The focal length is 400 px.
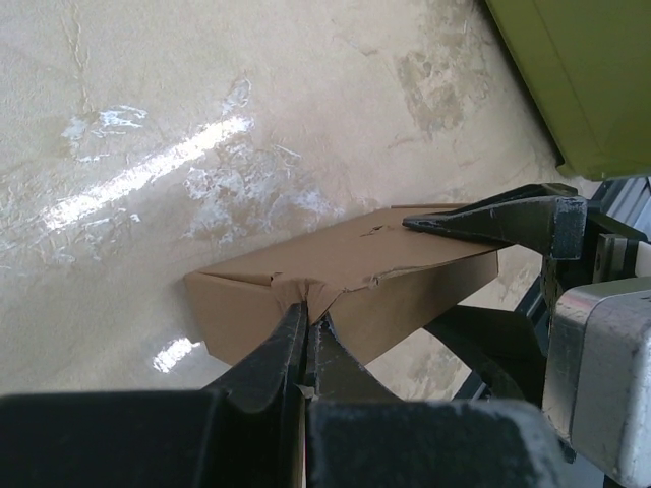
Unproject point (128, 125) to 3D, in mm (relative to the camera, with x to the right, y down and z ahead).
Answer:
(-118, -71, 228)

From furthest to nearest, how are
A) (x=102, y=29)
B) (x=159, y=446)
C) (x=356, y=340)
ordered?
(x=102, y=29) → (x=356, y=340) → (x=159, y=446)

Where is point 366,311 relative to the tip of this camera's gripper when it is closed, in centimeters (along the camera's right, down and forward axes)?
(2.3, 0.4, 2.8)

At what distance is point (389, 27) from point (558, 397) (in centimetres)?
33.8

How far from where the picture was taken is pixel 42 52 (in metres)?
0.21

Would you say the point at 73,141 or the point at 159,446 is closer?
the point at 159,446

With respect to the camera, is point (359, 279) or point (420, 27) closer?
point (359, 279)

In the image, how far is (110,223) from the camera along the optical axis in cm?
22.2

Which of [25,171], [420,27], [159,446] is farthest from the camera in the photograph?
[420,27]

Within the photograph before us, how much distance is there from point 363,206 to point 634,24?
0.28 meters

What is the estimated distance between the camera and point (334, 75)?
312 mm

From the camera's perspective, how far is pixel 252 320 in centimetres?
19.1

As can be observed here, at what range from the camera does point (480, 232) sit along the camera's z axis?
189mm

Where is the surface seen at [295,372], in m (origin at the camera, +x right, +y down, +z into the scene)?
(-0.008, 0.027, 0.085)

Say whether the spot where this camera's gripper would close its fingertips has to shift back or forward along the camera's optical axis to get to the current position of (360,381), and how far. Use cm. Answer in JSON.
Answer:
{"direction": "back", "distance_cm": 6.9}

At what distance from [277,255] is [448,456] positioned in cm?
20.1

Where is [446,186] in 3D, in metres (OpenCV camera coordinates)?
(0.111, -0.059, 0.385)

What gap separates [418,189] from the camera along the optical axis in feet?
1.19

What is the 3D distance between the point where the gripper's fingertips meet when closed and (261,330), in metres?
0.05

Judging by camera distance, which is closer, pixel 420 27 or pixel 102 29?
pixel 102 29

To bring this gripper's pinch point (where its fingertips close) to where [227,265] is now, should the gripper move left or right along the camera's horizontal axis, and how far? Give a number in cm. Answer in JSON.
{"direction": "left", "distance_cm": 5.4}

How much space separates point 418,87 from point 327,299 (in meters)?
0.29

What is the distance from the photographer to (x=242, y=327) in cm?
20.0

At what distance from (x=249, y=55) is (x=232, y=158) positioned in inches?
2.92

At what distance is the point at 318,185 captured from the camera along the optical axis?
301 mm

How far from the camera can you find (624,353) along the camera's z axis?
83 mm
